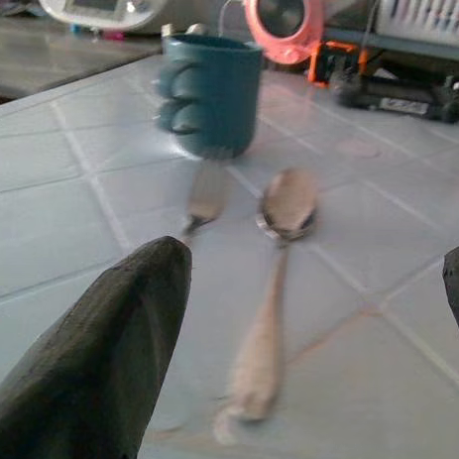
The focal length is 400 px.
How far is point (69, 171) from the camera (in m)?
0.307
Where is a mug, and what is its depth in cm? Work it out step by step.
Position in the image: (208, 91)
Edges: (157, 92), (256, 101)
Size in pixels = sqrt((256 - 157)**2 + (101 - 92)**2) = 99 px
Actual size ~ 8.0 cm
Distance = focal length * actual size / size in pixels = 400 * 8.0 / 99 = 32.3 cm
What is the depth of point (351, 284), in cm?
23.3
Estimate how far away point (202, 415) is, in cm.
15.1
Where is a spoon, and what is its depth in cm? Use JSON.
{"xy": [272, 287], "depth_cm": 21.9}
